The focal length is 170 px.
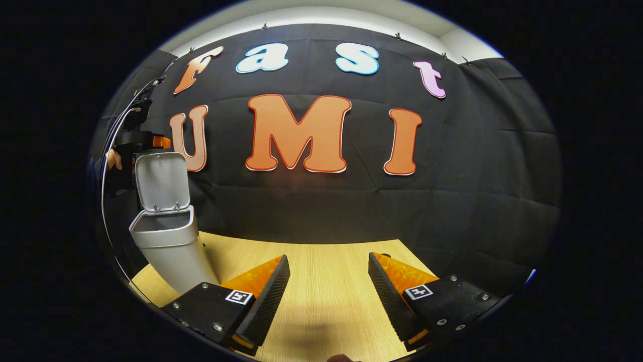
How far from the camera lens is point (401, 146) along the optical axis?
21.24 inches

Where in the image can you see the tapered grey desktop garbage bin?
[171,246]

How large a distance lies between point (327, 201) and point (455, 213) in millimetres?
711

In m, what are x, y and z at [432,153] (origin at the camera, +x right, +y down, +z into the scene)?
(0.467, -0.155, 0.553)

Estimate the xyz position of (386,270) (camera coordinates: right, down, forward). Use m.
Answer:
(0.051, 0.076, 0.104)

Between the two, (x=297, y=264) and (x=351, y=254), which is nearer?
(x=297, y=264)

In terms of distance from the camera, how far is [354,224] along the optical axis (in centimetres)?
64.6

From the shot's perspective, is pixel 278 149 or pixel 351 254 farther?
pixel 351 254

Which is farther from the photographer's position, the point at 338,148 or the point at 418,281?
the point at 338,148

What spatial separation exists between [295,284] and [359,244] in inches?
14.45

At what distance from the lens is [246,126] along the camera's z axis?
1.613 feet

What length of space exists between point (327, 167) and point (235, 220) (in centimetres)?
46.5

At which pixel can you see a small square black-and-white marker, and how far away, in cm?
(238, 296), 6.2 cm

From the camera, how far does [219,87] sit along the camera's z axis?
16.95 inches

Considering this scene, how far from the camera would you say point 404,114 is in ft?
1.640

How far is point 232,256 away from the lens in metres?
0.524

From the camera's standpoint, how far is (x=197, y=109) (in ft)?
1.421

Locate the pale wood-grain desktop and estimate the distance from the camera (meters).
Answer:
(327, 281), 0.445 meters

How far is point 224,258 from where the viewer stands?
49.9 cm

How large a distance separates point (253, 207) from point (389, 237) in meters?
0.628
